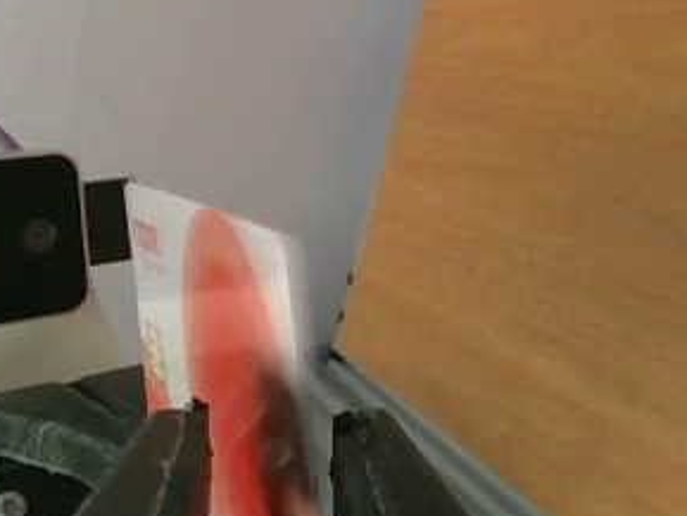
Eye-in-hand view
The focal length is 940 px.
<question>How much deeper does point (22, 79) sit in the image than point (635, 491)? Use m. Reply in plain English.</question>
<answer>0.213 m behind.</answer>
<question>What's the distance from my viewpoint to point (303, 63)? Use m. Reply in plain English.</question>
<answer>The depth is 0.714 m.</answer>
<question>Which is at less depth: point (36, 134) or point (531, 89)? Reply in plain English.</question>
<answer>Should be point (531, 89).</answer>
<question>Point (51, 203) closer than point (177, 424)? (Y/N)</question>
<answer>N</answer>
